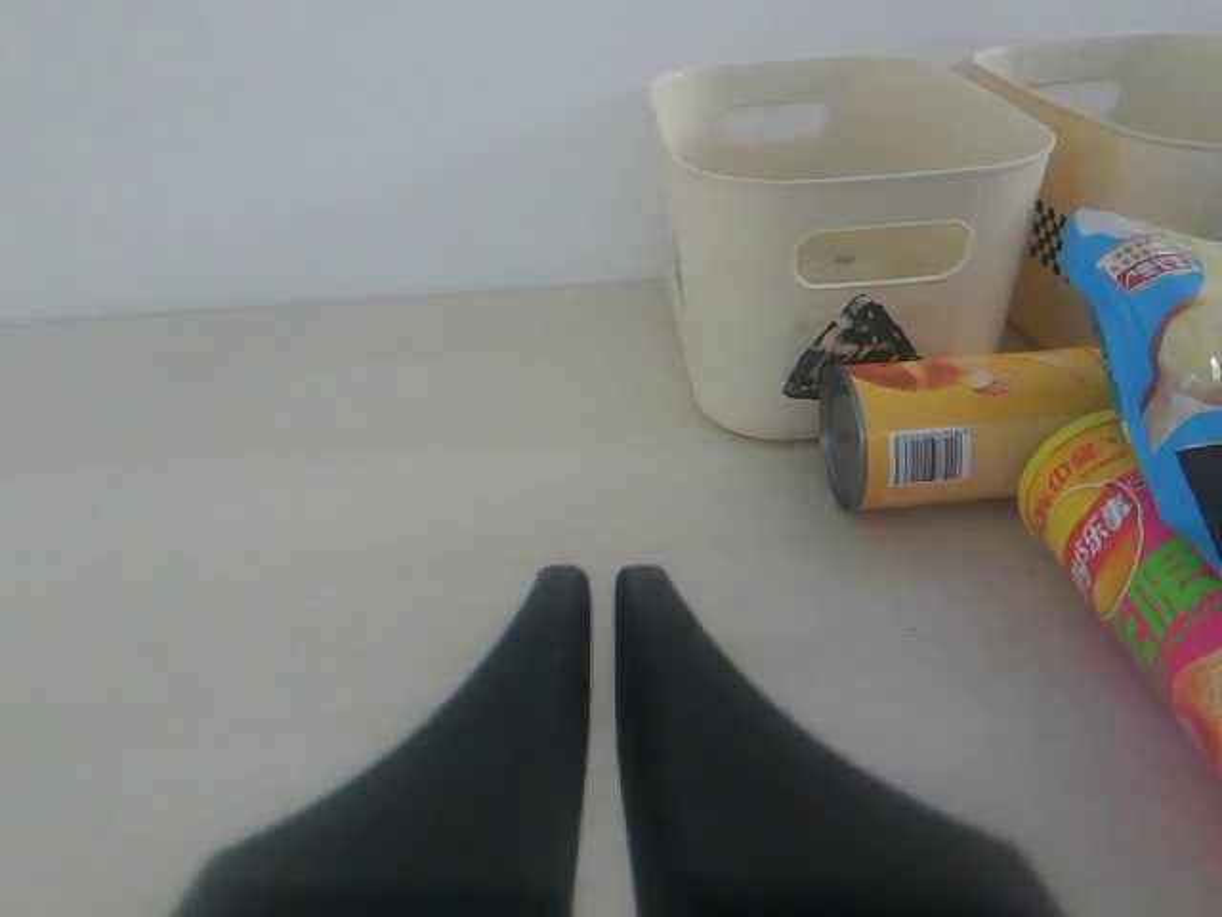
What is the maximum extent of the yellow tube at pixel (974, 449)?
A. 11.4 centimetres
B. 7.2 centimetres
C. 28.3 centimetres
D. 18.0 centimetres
A.
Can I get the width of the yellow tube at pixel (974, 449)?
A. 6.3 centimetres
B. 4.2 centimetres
A.
